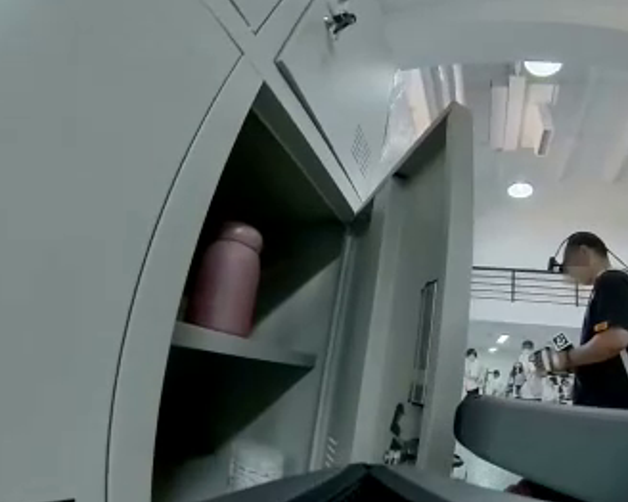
- measured depth of the pink bottle: 332mm
